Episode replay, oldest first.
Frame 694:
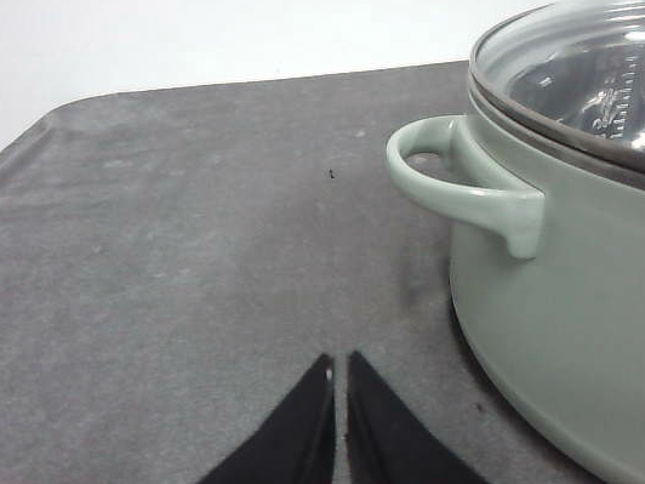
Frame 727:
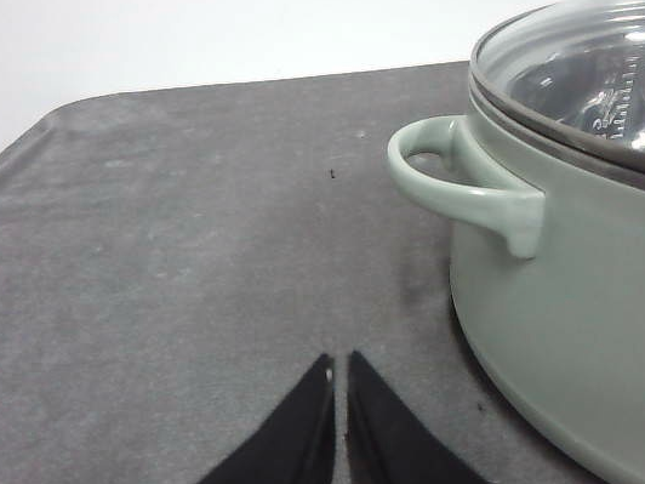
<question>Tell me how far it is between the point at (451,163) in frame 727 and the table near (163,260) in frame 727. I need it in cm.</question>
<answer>Roughly 23.7 cm.</answer>
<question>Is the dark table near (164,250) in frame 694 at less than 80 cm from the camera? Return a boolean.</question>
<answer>True</answer>
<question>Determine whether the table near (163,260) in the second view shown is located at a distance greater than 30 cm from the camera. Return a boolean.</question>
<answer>True</answer>
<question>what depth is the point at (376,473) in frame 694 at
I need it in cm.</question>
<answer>Roughly 8.1 cm.</answer>
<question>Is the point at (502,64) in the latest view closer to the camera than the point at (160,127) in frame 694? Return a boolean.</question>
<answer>True</answer>
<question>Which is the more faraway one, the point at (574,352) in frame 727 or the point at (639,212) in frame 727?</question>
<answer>The point at (574,352) in frame 727.</answer>
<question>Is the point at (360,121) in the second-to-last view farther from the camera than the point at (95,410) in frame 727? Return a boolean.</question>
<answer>True</answer>
